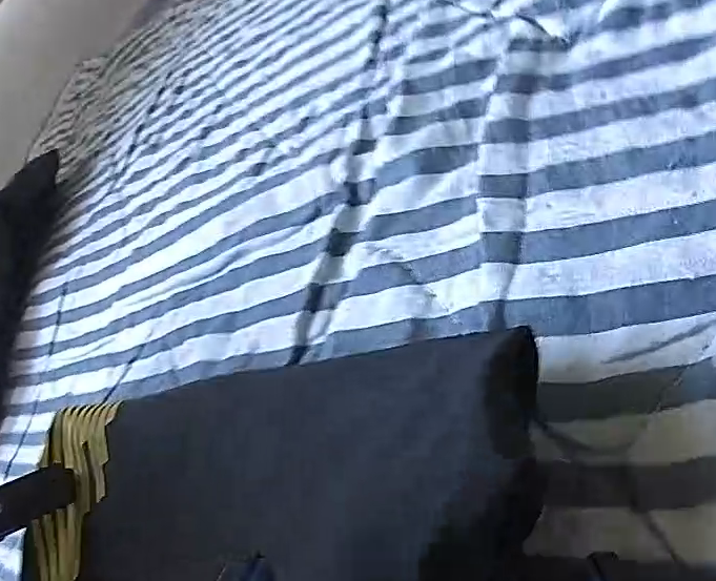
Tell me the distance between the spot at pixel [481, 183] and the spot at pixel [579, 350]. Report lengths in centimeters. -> ~6.3 cm
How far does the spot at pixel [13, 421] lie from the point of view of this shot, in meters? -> ~0.393 m
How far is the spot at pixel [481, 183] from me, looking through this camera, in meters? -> ~0.173 m
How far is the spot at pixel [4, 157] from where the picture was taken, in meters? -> ~0.762 m
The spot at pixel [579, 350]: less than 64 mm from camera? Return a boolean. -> false
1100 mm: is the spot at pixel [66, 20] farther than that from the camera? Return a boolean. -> false
